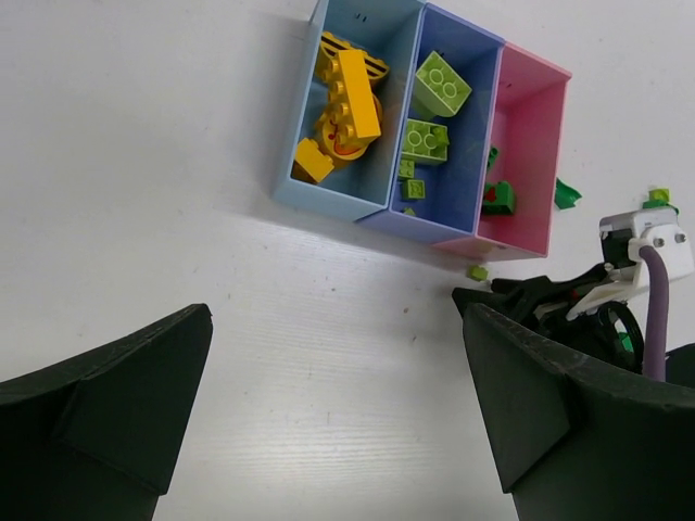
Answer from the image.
Measured along the approach axis, the fingertips are short of the light blue bin near [377, 26] by 29.3 centimetres.
Measured along the approach axis, the fingertips are short of the periwinkle bin near [432, 225] by 14.2 centimetres.
Measured along the approach axis, the fingertips are short of the tiny lime green brick near [414, 187] by 20.9 centimetres.
